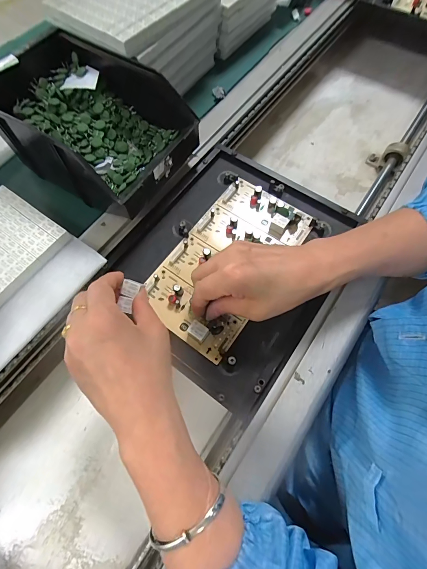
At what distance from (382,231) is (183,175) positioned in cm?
26.2

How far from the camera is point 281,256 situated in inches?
11.41

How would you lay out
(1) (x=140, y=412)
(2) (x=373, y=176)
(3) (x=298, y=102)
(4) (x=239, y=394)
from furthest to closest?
(3) (x=298, y=102) → (2) (x=373, y=176) → (4) (x=239, y=394) → (1) (x=140, y=412)

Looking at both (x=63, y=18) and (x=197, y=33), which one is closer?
(x=63, y=18)

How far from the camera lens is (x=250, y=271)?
0.276 m

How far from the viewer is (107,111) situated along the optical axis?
0.401 metres

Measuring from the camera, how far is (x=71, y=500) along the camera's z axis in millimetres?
386

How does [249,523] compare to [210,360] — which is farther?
[210,360]

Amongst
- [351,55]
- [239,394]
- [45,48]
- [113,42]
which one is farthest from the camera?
[351,55]

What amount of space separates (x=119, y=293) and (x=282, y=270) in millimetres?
162

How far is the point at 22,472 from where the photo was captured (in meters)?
0.396

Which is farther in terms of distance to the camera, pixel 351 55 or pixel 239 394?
pixel 351 55

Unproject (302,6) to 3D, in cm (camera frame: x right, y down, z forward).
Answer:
(17.4, -54.7, 57.9)

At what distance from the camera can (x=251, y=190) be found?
0.416 meters

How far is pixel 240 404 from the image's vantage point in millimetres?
318

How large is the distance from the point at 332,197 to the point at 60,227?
443mm

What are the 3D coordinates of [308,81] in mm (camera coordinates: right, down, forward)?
(208, -445, 654)

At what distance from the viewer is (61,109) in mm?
391

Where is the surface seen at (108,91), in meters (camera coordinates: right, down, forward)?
(-0.141, -0.261, 0.400)

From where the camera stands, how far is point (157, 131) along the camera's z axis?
41.2cm

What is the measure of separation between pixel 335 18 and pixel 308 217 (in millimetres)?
544

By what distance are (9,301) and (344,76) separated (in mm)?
767

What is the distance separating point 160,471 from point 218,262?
17.2 cm
